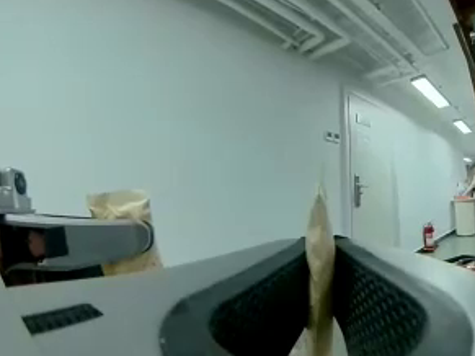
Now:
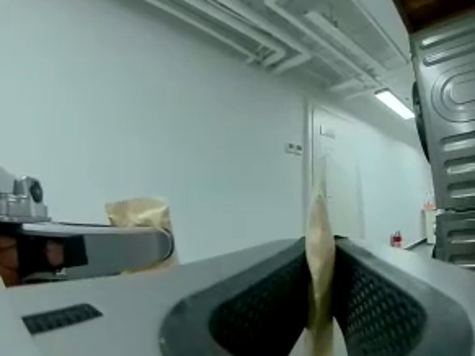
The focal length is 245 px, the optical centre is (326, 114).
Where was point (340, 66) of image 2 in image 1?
[377, 51]
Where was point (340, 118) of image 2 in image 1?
[375, 106]
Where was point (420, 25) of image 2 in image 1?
[468, 7]
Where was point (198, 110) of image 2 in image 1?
[236, 96]
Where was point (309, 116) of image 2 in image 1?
[345, 104]
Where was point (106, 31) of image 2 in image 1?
[139, 13]
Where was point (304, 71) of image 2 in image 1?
[339, 56]
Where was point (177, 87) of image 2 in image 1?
[214, 72]
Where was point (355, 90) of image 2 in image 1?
[389, 77]
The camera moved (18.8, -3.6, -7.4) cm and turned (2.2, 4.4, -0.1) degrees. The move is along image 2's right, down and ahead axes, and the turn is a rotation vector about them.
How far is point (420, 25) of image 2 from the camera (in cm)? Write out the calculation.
Match in image 1: (468, 7)
Lens distortion: too large to triangulate
Estimated depth ≈ 182.0 cm
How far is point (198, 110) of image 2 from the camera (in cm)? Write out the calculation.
Match in image 1: (236, 96)
Lens distortion: too large to triangulate
Estimated depth ≈ 169.4 cm
